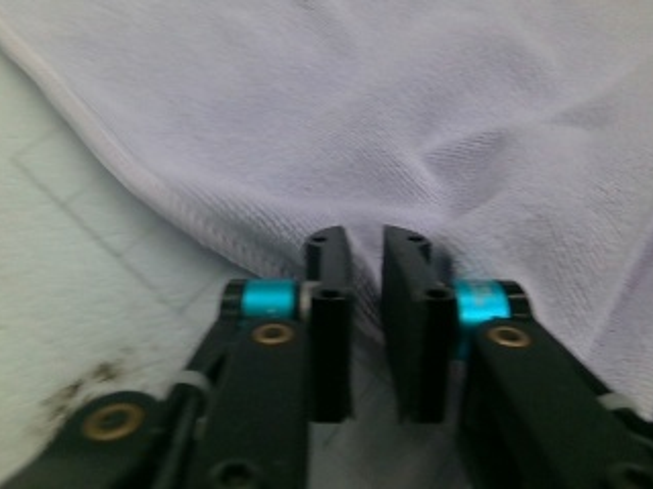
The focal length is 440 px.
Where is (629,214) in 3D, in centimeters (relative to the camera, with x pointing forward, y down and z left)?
(12.1, -0.8, -8.3)

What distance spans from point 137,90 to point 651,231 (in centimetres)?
16.0

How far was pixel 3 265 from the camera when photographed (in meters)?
0.113

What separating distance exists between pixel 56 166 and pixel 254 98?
0.063 m

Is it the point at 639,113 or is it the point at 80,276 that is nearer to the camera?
the point at 80,276

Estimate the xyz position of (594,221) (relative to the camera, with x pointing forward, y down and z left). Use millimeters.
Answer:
(113, -6, -68)

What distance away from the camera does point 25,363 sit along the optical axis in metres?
0.102

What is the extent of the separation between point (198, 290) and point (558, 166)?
0.107 meters

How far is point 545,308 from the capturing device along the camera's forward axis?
3.91 inches

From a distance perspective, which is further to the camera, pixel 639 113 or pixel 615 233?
pixel 639 113

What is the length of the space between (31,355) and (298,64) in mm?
120

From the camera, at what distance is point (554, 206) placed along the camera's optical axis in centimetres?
11.2

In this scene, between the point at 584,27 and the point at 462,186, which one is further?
the point at 584,27

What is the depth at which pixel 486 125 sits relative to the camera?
0.456 ft

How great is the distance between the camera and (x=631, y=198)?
0.126m

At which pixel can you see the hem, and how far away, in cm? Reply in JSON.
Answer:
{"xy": [194, 219], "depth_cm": 10.3}

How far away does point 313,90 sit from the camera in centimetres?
15.0

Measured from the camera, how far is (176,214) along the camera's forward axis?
0.110m
